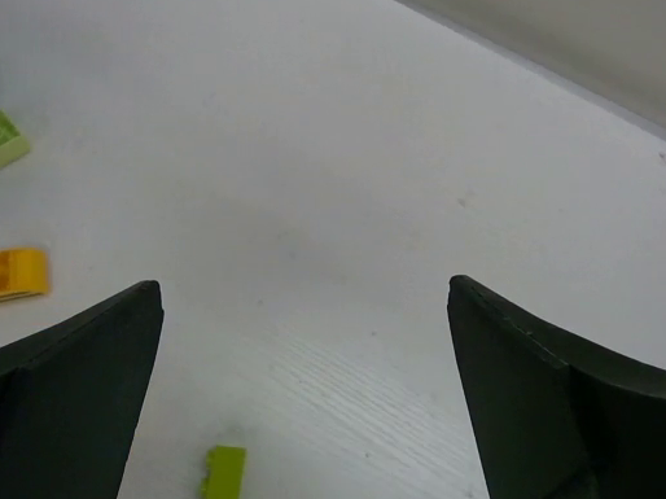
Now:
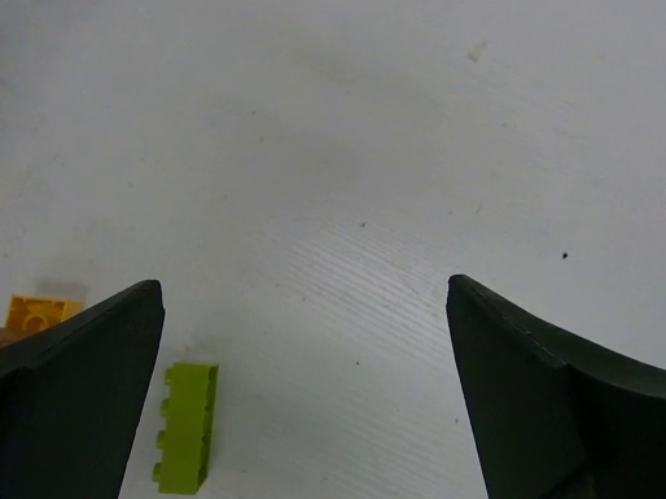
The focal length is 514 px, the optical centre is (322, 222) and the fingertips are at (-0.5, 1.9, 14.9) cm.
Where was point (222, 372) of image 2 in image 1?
[249, 457]
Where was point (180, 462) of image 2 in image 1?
out of view
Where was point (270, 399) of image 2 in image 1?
[290, 484]
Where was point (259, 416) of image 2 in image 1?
out of view
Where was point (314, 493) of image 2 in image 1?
out of view
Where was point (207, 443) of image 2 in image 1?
out of view
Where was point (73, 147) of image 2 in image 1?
[130, 249]
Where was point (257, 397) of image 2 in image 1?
[279, 481]
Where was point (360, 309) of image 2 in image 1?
[370, 406]
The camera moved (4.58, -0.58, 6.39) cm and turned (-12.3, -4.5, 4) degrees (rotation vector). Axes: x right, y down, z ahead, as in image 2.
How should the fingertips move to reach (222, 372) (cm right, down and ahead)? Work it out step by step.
Same point in image 1: (249, 457)
Lens distortion: small
Corrected for the turn = (249, 457) rotated by (12.3, 4.5, -4) degrees = (305, 335)
Disparity in x = 305 - 222 = 83 px
Pixels from centre = 305 - 322 = -17 px
Depth = (focal length · move right - pixels from centre · move ahead) / disparity = (514 · 4.58 - (-17) · 6.39) / 83 = (2354.12 - (-108.63)) / 83 = 2462.75 / 83 = 29.7 cm
Right of the camera = (x - centre x) · depth / focal length = (222 - 322) · 29.7 / 514 = -5.8 cm
Down from the camera = (y - centre y) · depth / focal length = (372 - 222) · 29.7 / 514 = 8.7 cm
Offset = (right, down, depth) - fingertips = (-5.8, 8.7, 29.7) - (-0.5, 1.9, 14.9) = (-5.3, 6.8, 14.8) cm
Between the fingers? no
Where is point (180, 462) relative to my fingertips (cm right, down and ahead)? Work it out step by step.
Same point in image 1: out of view, so can't triangulate
Depth ≈ 25.7 cm
Right of the camera = (x - centre x) · depth / focal length = (180 - 322) · 25.7 / 514 = -7.1 cm
Down from the camera = (y - centre y) · depth / focal length = (462 - 222) · 25.7 / 514 = 12.0 cm
Offset = (right, down, depth) - fingertips = (-7.1, 12.0, 25.7) - (-0.5, 1.9, 14.9) = (-6.6, 10.1, 10.8) cm
Between the fingers? no
